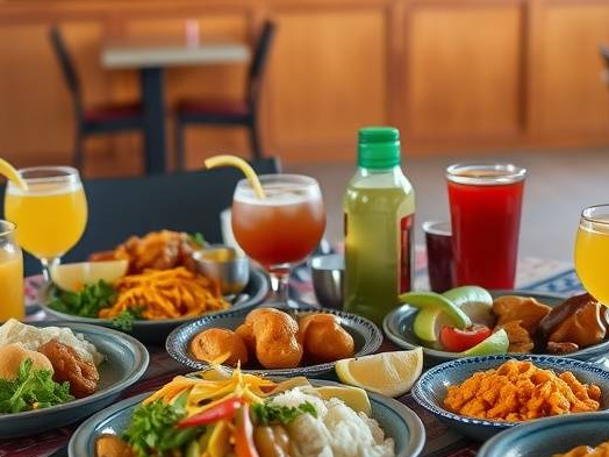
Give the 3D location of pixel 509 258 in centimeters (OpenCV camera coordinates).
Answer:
(28, 4, 177)

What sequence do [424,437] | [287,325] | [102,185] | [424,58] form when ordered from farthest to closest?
1. [424,58]
2. [102,185]
3. [287,325]
4. [424,437]

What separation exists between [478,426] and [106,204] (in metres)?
1.29

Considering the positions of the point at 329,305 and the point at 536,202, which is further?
the point at 536,202

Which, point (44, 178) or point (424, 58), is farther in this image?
point (424, 58)

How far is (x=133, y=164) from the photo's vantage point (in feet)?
23.2

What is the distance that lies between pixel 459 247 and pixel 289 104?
5.36 meters

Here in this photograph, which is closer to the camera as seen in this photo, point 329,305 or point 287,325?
point 287,325

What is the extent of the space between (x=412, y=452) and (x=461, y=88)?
20.3ft

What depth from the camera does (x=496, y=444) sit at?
46.3 inches

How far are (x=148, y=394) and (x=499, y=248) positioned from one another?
2.02ft

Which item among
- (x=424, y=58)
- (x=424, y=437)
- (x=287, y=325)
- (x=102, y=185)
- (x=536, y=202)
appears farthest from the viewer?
(x=424, y=58)

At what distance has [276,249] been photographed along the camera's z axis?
173 cm

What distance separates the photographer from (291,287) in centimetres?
191

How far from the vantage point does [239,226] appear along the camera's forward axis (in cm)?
172

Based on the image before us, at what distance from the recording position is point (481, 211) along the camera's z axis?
173 centimetres

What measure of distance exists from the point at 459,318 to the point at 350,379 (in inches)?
8.2

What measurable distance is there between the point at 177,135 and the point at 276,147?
0.93 m

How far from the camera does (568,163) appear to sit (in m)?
6.87

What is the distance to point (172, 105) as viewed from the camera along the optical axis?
6758 mm

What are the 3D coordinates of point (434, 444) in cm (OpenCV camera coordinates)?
(13, 22, 130)

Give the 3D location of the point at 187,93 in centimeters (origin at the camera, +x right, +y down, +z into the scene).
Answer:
(-64, -74, 700)

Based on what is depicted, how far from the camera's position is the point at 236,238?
1.73m
